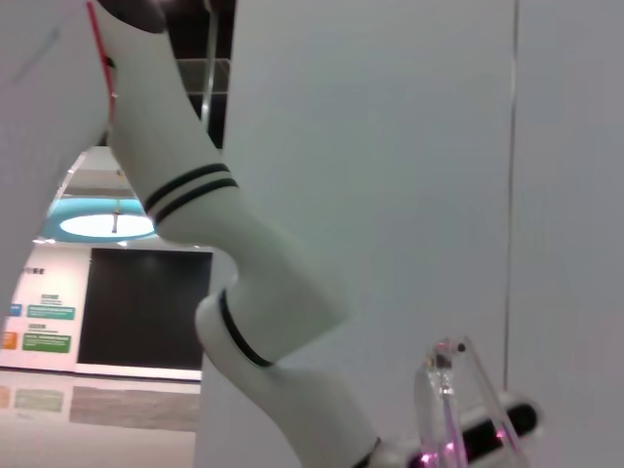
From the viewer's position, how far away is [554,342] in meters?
0.667

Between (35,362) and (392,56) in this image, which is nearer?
(392,56)

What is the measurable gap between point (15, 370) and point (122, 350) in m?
1.175

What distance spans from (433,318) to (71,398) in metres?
4.850

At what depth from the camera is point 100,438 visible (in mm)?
3930

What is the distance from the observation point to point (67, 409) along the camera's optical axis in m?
4.520

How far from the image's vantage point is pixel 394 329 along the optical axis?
27.57 inches

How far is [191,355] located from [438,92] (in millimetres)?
4894

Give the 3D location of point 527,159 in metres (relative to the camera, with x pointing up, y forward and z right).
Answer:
(0.091, 0.702, 0.248)

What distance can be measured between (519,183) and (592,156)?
0.086m

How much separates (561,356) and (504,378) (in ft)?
0.219

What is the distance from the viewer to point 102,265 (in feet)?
18.004

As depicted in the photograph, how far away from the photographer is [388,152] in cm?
73.4

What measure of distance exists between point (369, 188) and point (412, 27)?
216 millimetres

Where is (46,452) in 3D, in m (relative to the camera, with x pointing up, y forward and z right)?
(-1.303, 3.578, -1.633)

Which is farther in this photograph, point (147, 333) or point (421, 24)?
point (147, 333)

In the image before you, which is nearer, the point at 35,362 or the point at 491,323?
the point at 491,323

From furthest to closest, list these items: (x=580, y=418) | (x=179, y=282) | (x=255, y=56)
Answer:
(x=179, y=282) → (x=255, y=56) → (x=580, y=418)

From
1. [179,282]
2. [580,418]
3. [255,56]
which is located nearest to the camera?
[580,418]

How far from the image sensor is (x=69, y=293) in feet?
17.965

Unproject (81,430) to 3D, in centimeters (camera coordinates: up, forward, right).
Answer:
(-132.6, 406.5, -161.5)

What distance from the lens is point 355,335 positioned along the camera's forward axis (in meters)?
0.707

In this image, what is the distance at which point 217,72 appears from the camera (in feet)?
13.030
